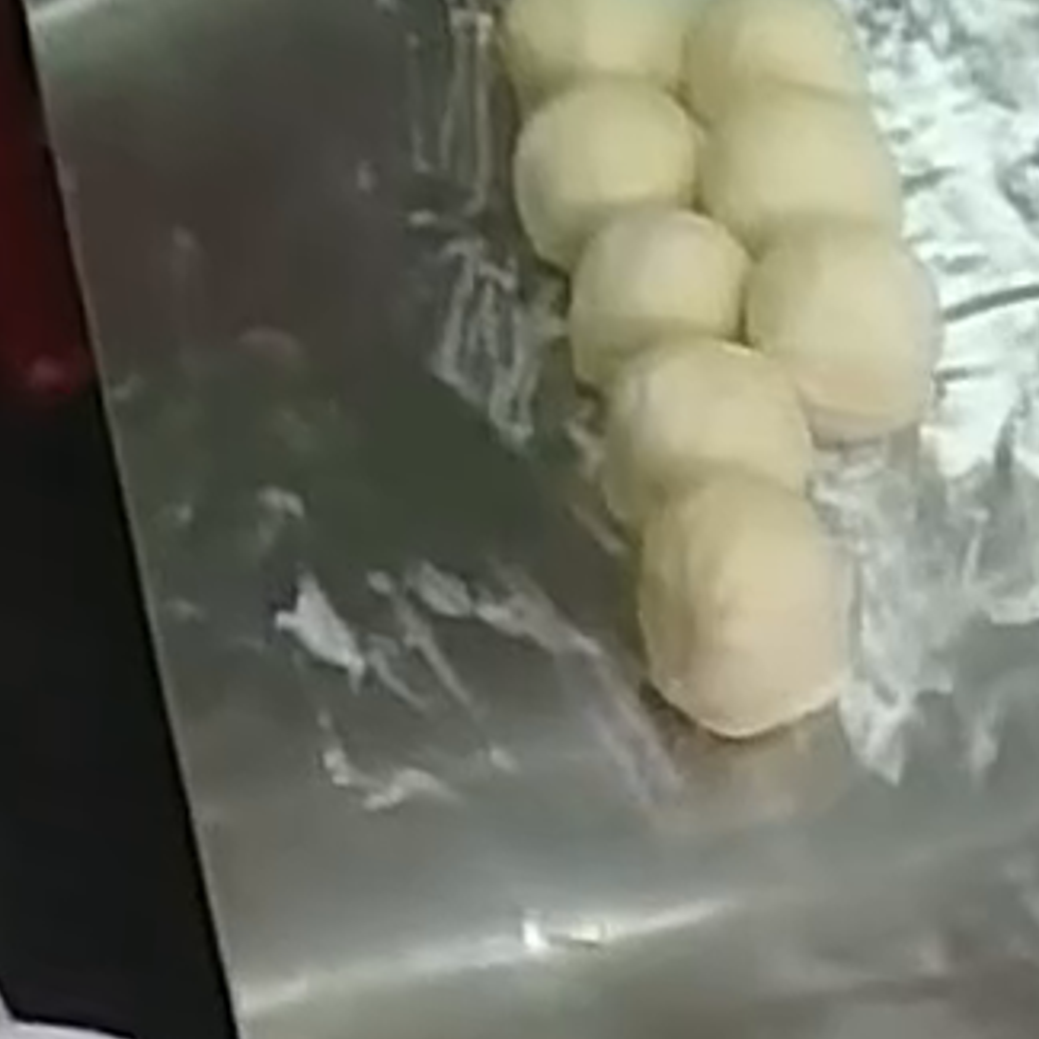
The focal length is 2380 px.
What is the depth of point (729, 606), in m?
0.572
